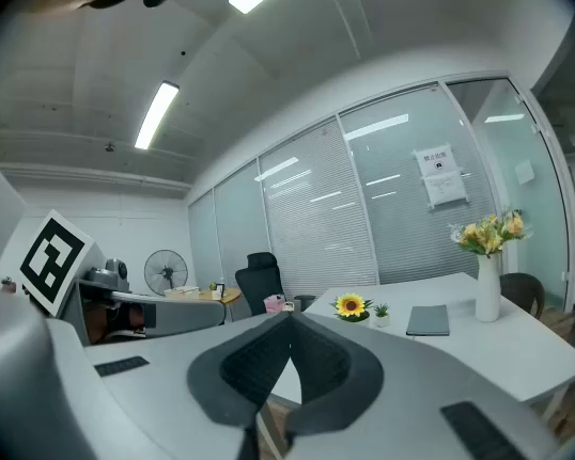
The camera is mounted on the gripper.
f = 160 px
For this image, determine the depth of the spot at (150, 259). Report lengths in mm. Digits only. 2225
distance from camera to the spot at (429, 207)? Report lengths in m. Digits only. 1.05
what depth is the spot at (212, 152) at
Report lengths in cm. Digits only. 262
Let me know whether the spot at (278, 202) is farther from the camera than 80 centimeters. Yes.
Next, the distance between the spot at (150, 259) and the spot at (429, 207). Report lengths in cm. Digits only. 370
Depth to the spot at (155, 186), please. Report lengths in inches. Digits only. 95
